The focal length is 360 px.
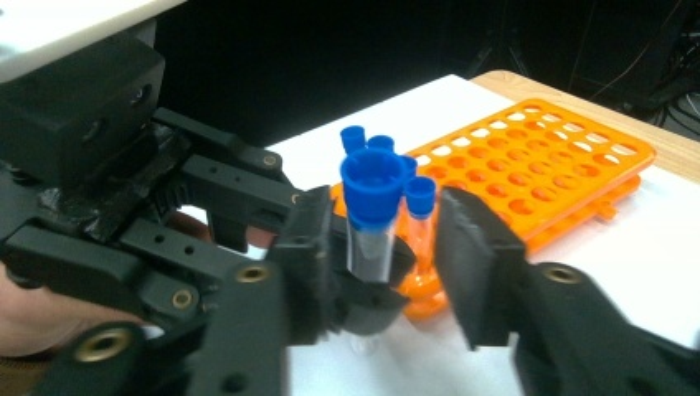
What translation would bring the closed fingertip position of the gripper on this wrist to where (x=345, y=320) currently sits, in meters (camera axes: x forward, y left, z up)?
(0.006, 0.010, -0.034)

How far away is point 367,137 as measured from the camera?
43.6 cm

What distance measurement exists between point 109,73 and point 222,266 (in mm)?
73

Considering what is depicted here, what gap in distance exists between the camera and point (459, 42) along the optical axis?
1377mm

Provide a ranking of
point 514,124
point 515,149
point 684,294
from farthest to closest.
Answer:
point 514,124
point 515,149
point 684,294

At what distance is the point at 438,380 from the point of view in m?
0.222

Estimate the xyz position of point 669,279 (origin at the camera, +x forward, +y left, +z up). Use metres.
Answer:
(0.249, -0.223, -0.058)

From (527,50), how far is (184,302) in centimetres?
155.8

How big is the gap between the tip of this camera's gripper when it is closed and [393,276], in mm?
27

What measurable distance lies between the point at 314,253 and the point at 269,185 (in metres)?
0.065

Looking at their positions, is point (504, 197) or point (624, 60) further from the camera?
point (624, 60)

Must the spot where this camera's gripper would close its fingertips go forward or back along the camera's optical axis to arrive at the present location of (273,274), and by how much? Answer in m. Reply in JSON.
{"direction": "back", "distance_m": 0.042}

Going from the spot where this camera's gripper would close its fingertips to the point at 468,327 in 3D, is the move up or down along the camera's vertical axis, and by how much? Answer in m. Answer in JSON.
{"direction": "down", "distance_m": 0.024}

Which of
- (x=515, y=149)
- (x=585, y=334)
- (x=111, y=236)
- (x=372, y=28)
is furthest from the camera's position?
(x=372, y=28)

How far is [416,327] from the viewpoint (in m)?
0.249

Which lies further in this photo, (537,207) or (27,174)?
(537,207)

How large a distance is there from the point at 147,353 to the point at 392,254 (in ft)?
0.259

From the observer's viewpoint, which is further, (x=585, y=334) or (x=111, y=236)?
(x=111, y=236)

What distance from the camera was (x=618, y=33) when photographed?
115.6 centimetres

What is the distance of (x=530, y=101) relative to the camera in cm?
35.6

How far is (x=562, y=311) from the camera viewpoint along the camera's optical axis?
0.059 metres

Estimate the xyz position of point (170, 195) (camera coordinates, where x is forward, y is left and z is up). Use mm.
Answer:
(141, 70, 1)

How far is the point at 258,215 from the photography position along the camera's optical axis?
0.139 m

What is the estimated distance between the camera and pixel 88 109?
107 mm

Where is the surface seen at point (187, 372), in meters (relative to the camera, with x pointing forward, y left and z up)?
(0.065, 0.030, -0.032)

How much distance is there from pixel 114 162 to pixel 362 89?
1.117 meters

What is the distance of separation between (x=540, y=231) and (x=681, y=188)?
151 mm
